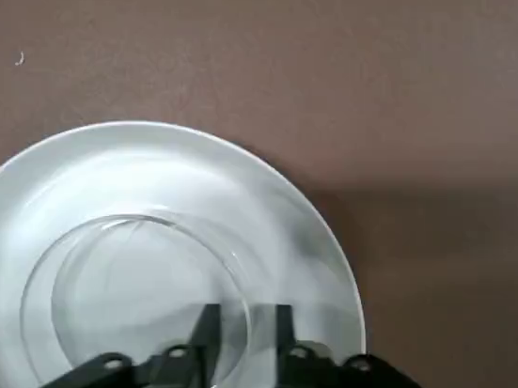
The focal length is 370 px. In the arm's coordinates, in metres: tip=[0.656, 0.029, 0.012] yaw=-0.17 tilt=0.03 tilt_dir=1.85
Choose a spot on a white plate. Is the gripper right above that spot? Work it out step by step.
White plate: pixel (121, 167)
Spot straight below the gripper: (250, 317)
Gap right in the picture ≈ -0.054 m
Gap up in the picture ≈ 0.068 m
Picture right, in the arm's axes = (cos(yaw), sin(yaw)) = (cos(-0.17), sin(-0.17)) = (0.986, -0.169)
Picture up, in the arm's axes = (-sin(yaw), cos(yaw)) = (0.169, 0.986)
Move = gap right * picture right + gap up * picture up = -0.054 * (0.986, -0.169) + 0.068 * (0.169, 0.986) = (-0.042, 0.076) m
New position = tip + move = (0.656, 0.029) + (-0.042, 0.076) = (0.614, 0.105) m
Length of the move = sqrt((-0.042)^2 + 0.076^2) = 0.087 m
Lined up (within 0.02 m)? 0.087 >= 0.02, so no
